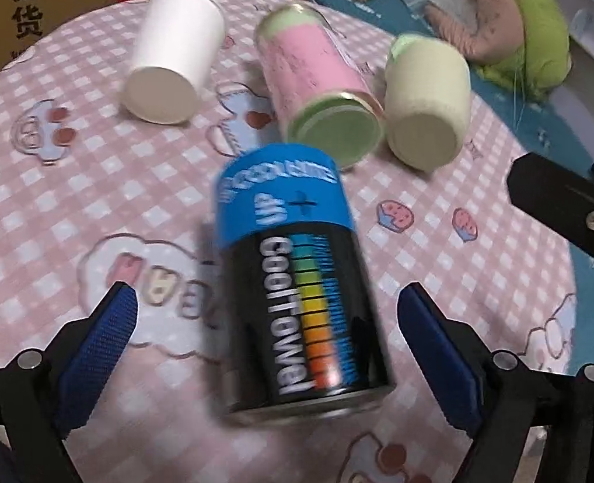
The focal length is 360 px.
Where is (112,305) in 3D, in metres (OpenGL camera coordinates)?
(-0.054, -0.021, -0.096)

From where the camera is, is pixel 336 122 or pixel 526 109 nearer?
pixel 336 122

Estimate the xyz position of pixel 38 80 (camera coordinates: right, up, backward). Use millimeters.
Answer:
(-211, 124, -214)

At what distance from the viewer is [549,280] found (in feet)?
0.86

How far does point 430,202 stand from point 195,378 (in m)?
0.21

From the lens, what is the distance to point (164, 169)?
20.8 cm

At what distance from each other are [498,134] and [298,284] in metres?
0.38

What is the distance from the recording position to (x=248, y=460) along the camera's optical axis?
0.14m

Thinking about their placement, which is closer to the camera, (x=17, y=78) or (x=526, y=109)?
(x=17, y=78)

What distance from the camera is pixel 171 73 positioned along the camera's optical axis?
0.618ft

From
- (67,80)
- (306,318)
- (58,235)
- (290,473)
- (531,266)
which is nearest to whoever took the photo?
(306,318)

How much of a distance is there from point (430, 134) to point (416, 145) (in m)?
0.01

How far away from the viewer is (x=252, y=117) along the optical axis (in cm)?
25.7

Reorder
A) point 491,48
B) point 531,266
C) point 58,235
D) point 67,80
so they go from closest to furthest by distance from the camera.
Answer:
point 58,235 < point 67,80 < point 531,266 < point 491,48

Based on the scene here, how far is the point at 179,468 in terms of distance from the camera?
0.13m

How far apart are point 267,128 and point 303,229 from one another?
14.8cm

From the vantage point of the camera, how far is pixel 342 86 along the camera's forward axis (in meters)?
0.20

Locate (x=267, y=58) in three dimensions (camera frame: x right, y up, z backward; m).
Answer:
(-0.020, 0.134, -0.238)

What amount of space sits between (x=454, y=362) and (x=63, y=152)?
0.23 m

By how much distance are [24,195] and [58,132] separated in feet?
0.19

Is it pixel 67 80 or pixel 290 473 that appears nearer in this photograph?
pixel 290 473

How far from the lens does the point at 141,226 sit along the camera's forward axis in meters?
0.18

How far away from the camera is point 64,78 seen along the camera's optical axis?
22.3cm
